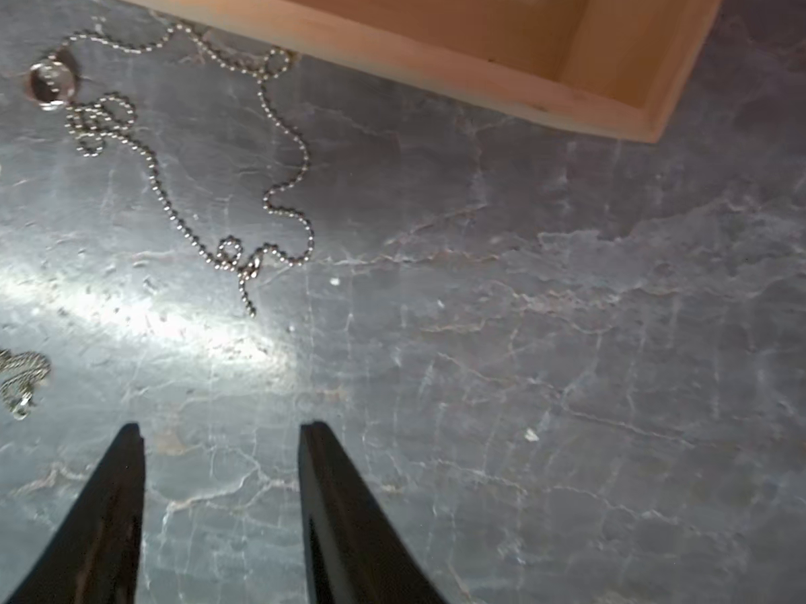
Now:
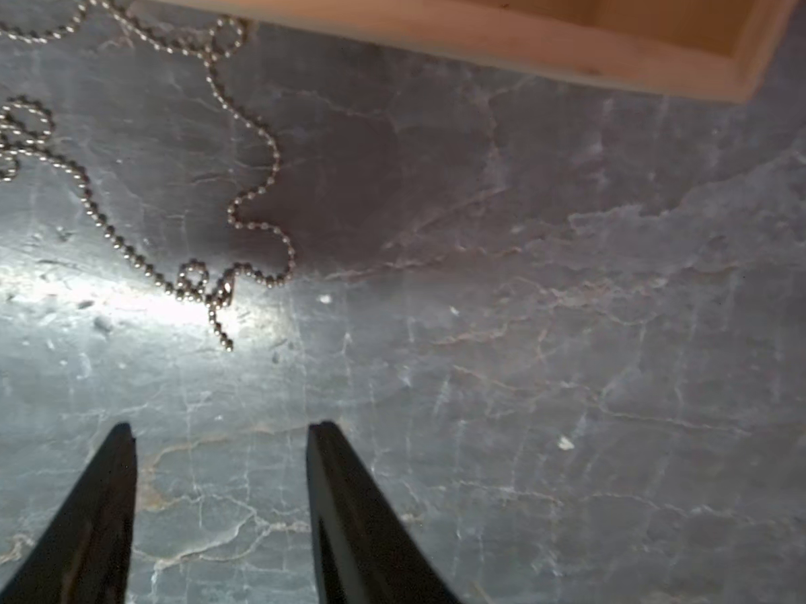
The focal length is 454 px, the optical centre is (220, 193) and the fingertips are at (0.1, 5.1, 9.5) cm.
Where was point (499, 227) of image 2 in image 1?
[481, 236]
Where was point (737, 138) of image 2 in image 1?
[677, 183]
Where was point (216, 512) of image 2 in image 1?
[226, 463]
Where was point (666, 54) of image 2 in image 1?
[595, 102]
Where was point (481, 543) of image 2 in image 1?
[453, 522]
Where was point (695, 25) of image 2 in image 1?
[621, 84]
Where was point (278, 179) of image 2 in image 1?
[305, 177]
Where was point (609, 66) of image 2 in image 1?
[552, 106]
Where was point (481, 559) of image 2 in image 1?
[453, 538]
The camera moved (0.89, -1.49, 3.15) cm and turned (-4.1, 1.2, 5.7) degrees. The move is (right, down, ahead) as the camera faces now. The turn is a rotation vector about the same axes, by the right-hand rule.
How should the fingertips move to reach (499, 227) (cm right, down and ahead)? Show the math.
Same point in image 1: (481, 236)
Lens distortion: small
Corrected for the turn = (481, 236) rotated by (4.1, -1.2, -5.7) degrees = (469, 178)
Disparity in y = 178 - 227 = -49 px
Pixels from centre = 178 - 193 = -15 px
Depth = (focal length * move down - pixels from centre * move ahead) / disparity = (454 * (-1.49) - (-15) * 3.15) / (-49) = (-676.46 - (-47.25)) / (-49) = -629.21 / (-49) = 12.8 cm
Right of the camera = (x - centre x) * depth / focal length = (499 - 220) * 12.8 / 454 = 7.9 cm
Down from the camera = (y - centre y) * depth / focal length = (227 - 193) * 12.8 / 454 = 1.0 cm
From the fingertips = (right, down, depth) - fingertips = (7.9, 1.0, 12.8) - (0.1, 5.1, 9.5) = (7.8, -4.1, 3.3) cm
Between the fingers? no
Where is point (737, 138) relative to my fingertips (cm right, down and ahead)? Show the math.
Same point in image 1: (677, 183)
Lens distortion: small
Corrected for the turn = (677, 183) rotated by (4.1, -1.2, -5.7) degrees = (657, 107)
Disparity in x = 657 - 737 = -80 px
Pixels from centre = 657 - 220 = 437 px
Depth = (focal length * move right - pixels from centre * move ahead) / disparity = (454 * 0.89 - 437 * 3.15) / (-80) = (404.06 - 1376.55) / (-80) = -972.49 / (-80) = 12.2 cm
Right of the camera = (x - centre x) * depth / focal length = (737 - 220) * 12.2 / 454 = 13.9 cm
Down from the camera = (y - centre y) * depth / focal length = (138 - 193) * 12.2 / 454 = -1.5 cm
From the fingertips = (right, down, depth) - fingertips = (13.9, -1.5, 12.2) - (0.1, 5.1, 9.5) = (13.8, -6.6, 2.7) cm
Between the fingers? no
